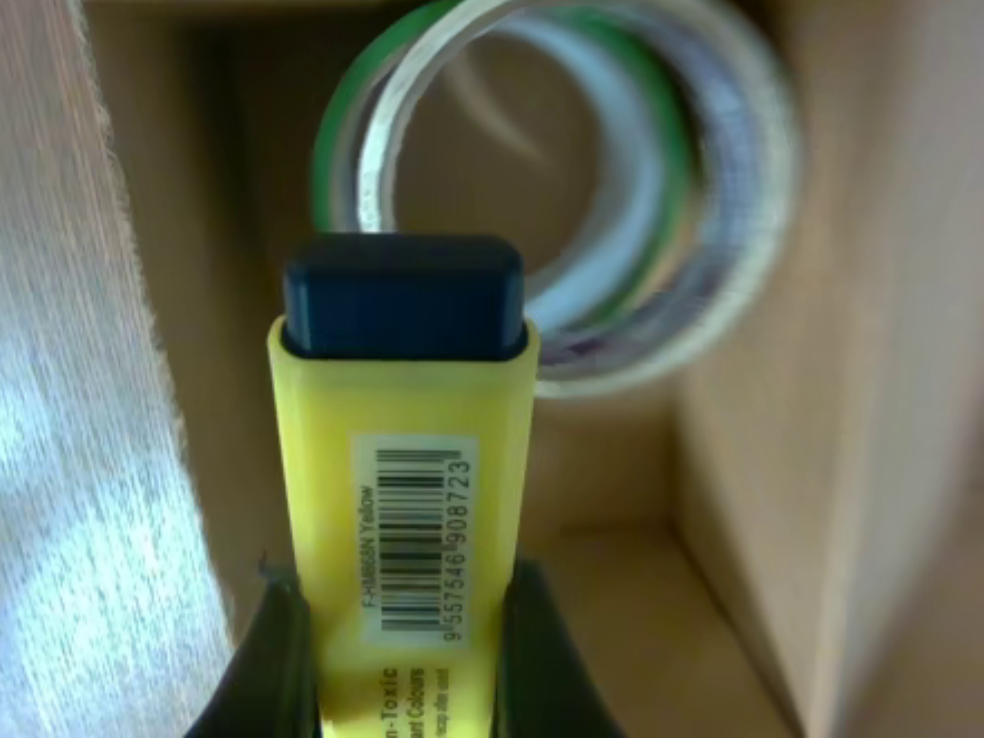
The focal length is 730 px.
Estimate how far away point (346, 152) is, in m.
0.17
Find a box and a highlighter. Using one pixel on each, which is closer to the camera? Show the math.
Box: pixel (741, 489), depth ≈ 20.9 cm
Highlighter: pixel (404, 346), depth ≈ 6.5 cm
Comparison: 6.5 < 20.9
Answer: highlighter
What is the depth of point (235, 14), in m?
0.20
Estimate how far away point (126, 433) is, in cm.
25.6
